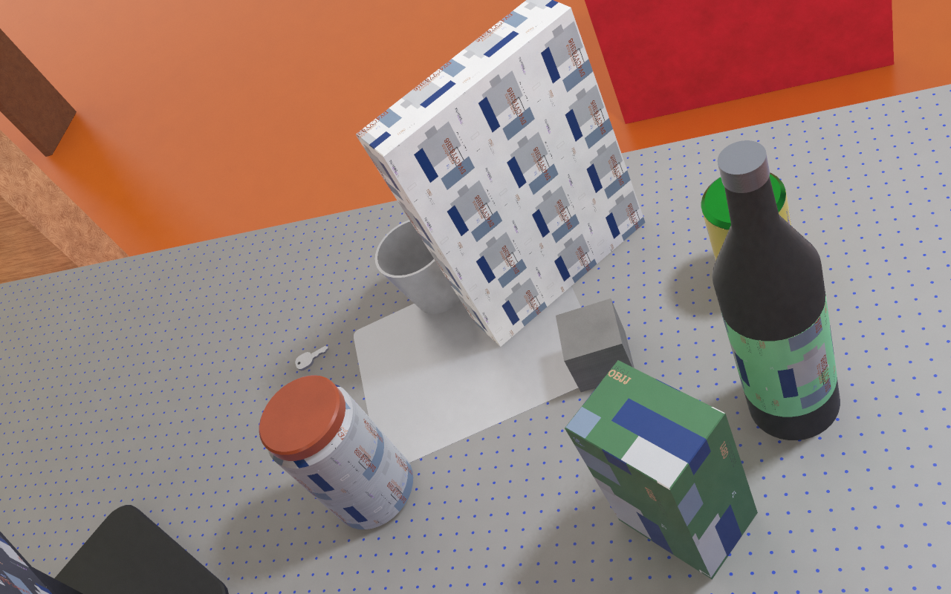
Ranking the box at <510, 167> and the surface at <474, 21> by distance from the camera, which comes out farther?
surface at <474, 21>
Between the block at <592, 342> and the bottle at <773, 305>, what's the distance, in millimeters? Just the number.
233
How far away from the viewer does the block at <592, 342> sit, in millimeters? Just the number.
825
Would you say the bottle at <773, 305> lies more than 1000 mm from where the camera is?
no
Let me know the depth of the surface at <479, 419>. (in millimeters) Just the number.
889
